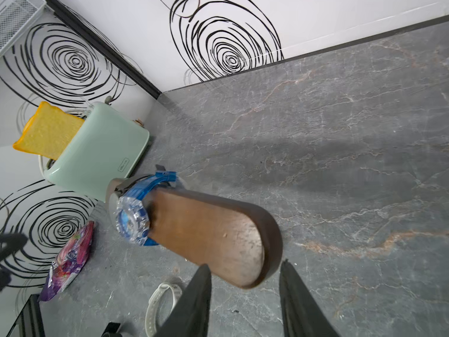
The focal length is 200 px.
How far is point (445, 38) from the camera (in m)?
0.26
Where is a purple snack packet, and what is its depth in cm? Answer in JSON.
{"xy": [67, 265], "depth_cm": 49.4}
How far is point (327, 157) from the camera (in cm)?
27.9
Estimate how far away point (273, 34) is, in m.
0.43
